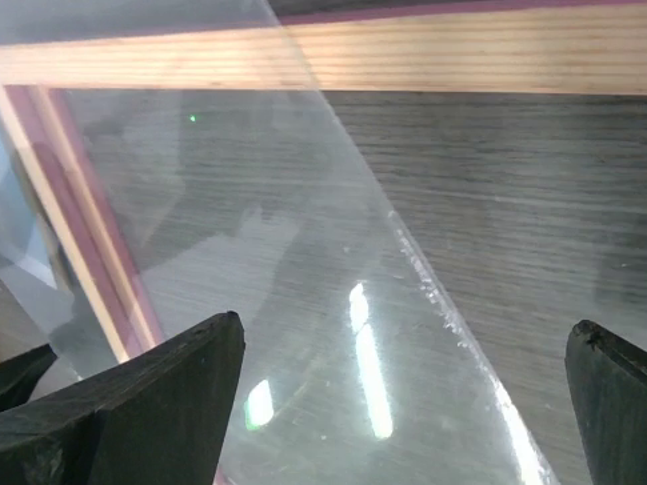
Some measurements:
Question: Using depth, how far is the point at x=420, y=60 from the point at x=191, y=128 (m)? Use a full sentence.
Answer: In the real scene, the point at x=420, y=60 and the point at x=191, y=128 are separated by 0.113m, point to point.

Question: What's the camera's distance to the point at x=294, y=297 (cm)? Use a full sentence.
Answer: From the lens, the point at x=294, y=297 is about 23.7cm away.

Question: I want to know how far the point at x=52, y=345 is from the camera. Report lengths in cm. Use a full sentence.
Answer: Seen from the camera, the point at x=52, y=345 lies at a depth of 46.8cm.

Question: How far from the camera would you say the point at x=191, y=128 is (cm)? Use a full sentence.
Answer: Along the camera's viewing axis, the point at x=191, y=128 is 22.6cm out.

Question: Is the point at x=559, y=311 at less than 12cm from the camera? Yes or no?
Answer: No

